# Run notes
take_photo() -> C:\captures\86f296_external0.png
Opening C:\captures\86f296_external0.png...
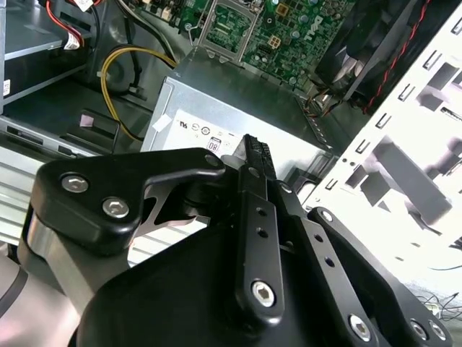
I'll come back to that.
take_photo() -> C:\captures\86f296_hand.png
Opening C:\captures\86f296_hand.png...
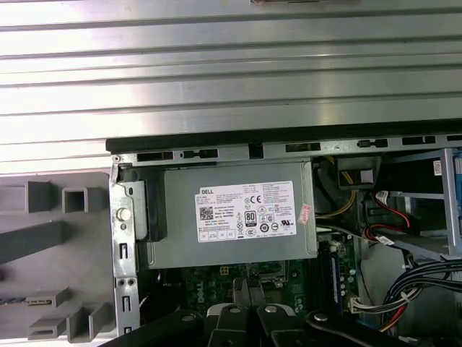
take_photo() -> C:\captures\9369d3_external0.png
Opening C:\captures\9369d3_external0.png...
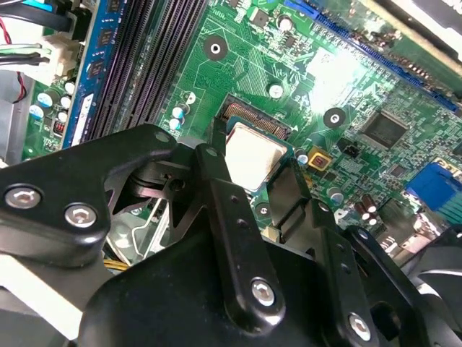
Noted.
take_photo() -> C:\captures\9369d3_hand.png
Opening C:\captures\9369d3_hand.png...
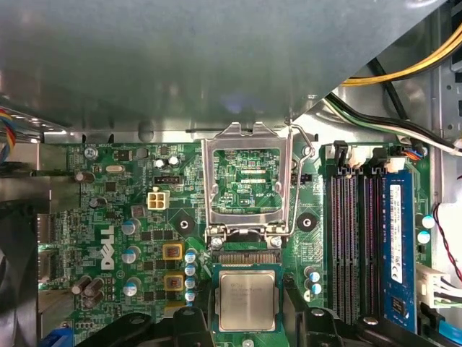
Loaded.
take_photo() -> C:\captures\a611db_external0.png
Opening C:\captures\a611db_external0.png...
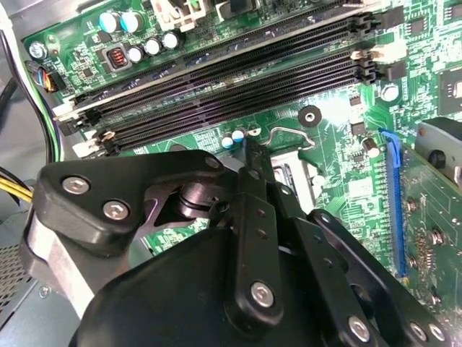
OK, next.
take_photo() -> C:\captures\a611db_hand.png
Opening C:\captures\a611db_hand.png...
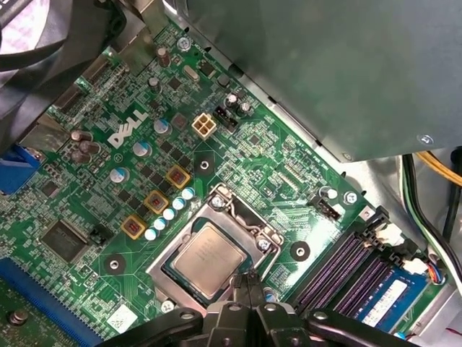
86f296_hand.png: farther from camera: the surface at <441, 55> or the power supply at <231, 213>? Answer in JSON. {"result": "surface at <441, 55>"}
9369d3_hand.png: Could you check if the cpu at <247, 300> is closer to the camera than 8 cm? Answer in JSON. {"result": false}
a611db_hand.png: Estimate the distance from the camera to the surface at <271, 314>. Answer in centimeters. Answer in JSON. {"result_cm": 10.5}
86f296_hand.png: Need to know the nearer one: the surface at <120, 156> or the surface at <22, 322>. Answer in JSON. {"result": "surface at <120, 156>"}
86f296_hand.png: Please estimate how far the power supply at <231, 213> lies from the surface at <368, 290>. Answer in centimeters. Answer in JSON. {"result_cm": 25.8}
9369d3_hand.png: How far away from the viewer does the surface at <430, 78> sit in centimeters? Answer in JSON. {"result_cm": 19.0}
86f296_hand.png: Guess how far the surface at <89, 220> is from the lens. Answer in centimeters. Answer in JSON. {"result_cm": 37.1}
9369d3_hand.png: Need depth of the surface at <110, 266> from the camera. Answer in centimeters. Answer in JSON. {"result_cm": 17.3}
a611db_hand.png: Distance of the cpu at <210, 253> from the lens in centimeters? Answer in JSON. {"result_cm": 15.9}
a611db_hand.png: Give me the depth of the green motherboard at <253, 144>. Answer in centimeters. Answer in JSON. {"result_cm": 16.8}
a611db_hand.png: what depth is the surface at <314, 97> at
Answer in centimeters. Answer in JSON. {"result_cm": 13.9}
